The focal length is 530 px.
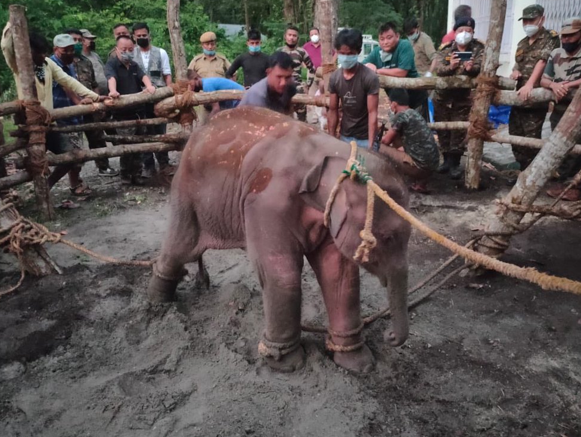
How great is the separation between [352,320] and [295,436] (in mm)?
812

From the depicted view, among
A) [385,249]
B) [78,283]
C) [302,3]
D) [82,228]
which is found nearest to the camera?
[385,249]

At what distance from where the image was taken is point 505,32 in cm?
1357

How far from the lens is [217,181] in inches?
138

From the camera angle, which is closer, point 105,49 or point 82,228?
point 82,228

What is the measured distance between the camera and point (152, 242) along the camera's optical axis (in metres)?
5.70

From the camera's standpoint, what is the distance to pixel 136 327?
3.98 m

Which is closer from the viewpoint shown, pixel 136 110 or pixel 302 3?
pixel 136 110

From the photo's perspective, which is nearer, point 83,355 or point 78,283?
point 83,355

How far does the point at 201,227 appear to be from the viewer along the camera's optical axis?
12.6 ft

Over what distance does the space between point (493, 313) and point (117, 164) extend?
692cm

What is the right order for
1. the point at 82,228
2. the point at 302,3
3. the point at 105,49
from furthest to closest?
the point at 302,3 > the point at 105,49 > the point at 82,228

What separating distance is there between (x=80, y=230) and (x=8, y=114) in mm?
1473

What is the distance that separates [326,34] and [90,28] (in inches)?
455

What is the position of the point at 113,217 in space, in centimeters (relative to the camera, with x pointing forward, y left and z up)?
(642, 213, 1)

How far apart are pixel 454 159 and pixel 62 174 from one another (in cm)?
526

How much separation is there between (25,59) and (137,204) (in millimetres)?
2074

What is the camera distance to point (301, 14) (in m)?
22.4

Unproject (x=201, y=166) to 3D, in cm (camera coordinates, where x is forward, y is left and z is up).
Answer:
(358, 60, 35)

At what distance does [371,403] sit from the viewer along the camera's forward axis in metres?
3.09

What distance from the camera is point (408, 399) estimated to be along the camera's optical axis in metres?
3.12

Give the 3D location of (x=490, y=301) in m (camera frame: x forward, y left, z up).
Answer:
(4.22, -1.59, -0.66)

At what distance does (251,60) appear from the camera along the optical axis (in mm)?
8472
